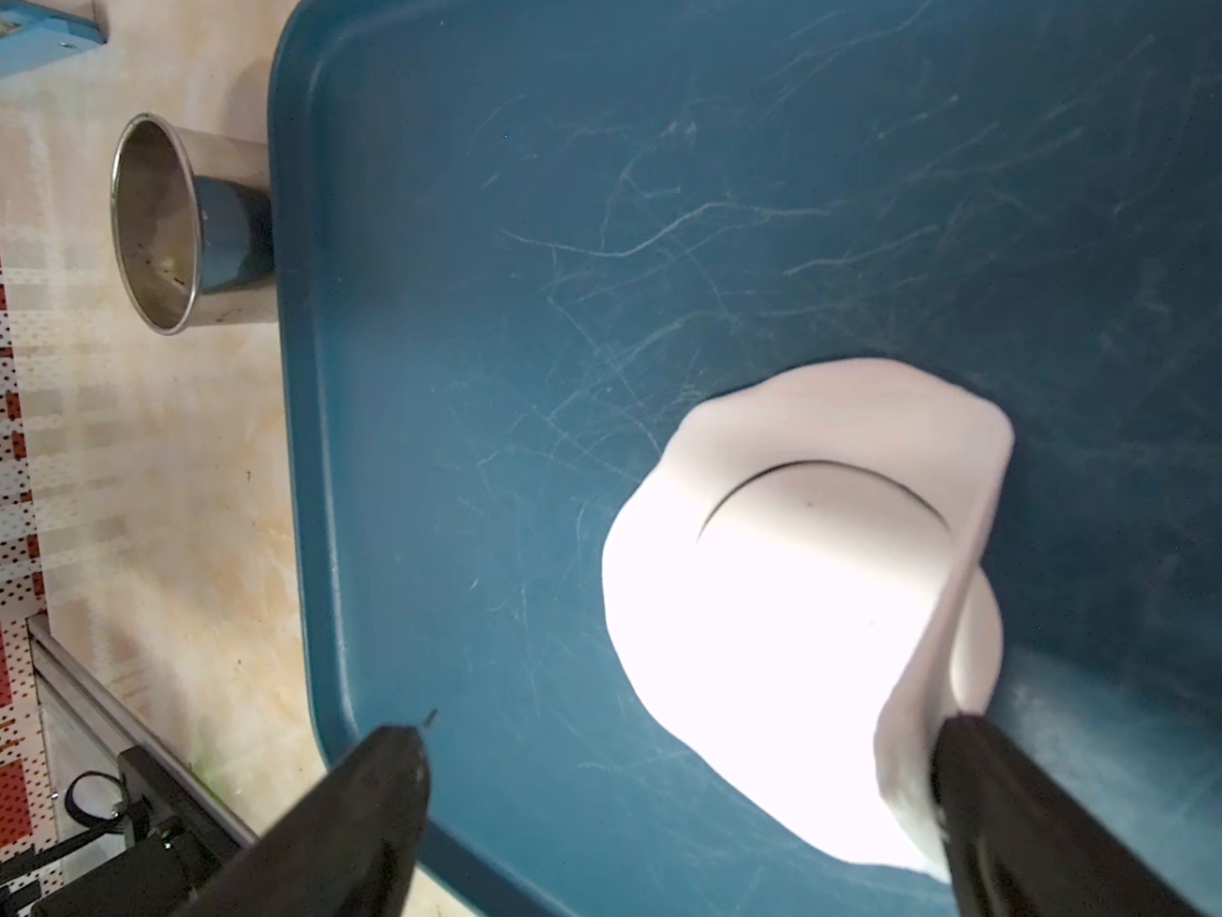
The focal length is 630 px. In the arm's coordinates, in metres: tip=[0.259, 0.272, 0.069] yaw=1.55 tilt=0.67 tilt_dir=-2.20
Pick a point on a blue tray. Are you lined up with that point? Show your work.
Blue tray: at (1117, 138)
Going straight down, the gripper lands at: (792, 648)
Gap right in the image ≈ 0.051 m
Gap up in the image ≈ 0.091 m
Image right, in the arm's axes = (cos(yaw), sin(yaw)) = (cos(1.55), sin(1.55)) = (0.021, 1.000)
Image up, in the arm's axes = (-sin(yaw), cos(yaw)) = (-1.000, 0.021)
Move = gap right · image right + gap up · image up = 0.051 · (0.021, 1.000) + 0.091 · (-1.000, 0.021) = (-0.090, 0.053) m
Goal = tip + move = (0.259, 0.272) + (-0.090, 0.053) = (0.169, 0.325) m
Length of the move = √((-0.090)² + 0.053²) = 0.104 m
Lined up (within 0.02 m)? 0.104 ≥ 0.02, so no
